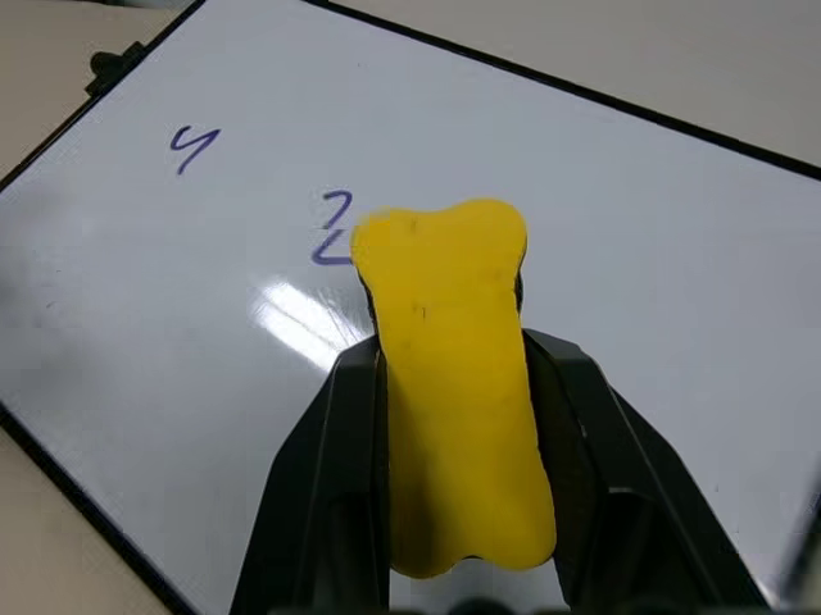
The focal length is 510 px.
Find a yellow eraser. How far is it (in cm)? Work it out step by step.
Pixel: (438, 269)
Opposite edges: (435, 211), (469, 555)
Size in pixels = sqrt((469 - 435)**2 + (555 - 211)**2) = 346 px
Physical size ~ 6.4 cm
Distance from the camera = focal length * physical size / size in pixels = 510 * 6.4 / 346 = 9.4 cm
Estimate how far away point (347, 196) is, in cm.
17.2
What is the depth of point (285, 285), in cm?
16.1
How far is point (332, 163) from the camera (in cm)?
18.0
